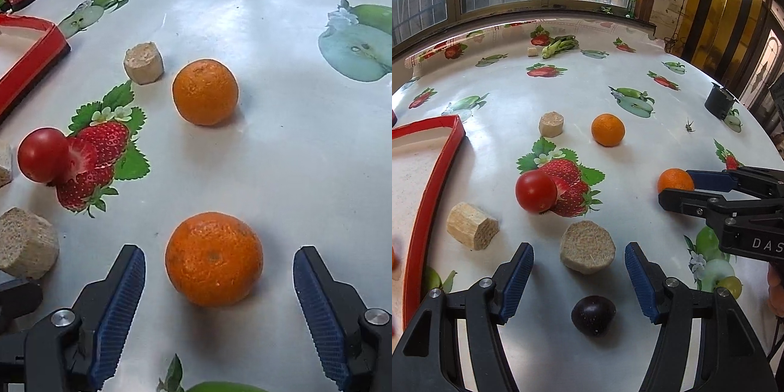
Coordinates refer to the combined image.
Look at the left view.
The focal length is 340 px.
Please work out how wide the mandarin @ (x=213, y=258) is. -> Close to 3.6 centimetres.
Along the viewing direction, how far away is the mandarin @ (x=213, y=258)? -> Estimated at 11.3 centimetres.
